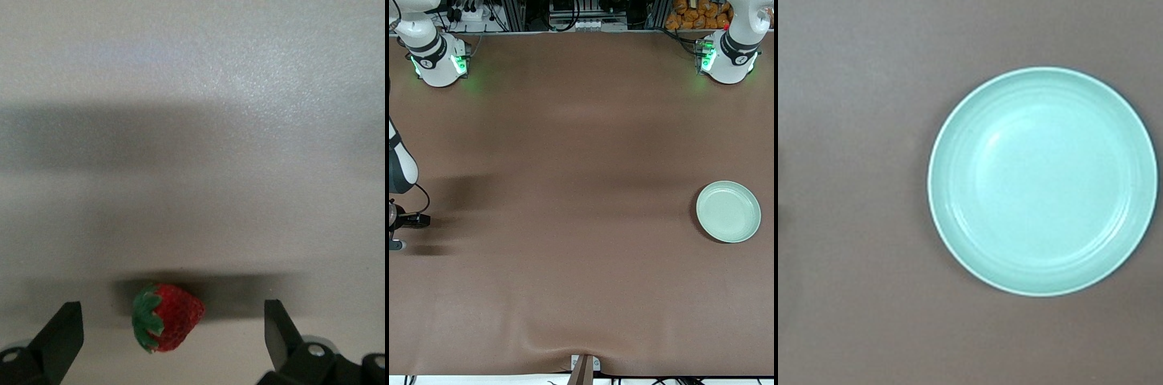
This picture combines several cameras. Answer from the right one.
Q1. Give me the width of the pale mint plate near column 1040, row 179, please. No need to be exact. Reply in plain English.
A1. Close to 200mm.

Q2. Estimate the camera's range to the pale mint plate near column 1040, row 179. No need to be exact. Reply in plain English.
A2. 571mm, roughly.

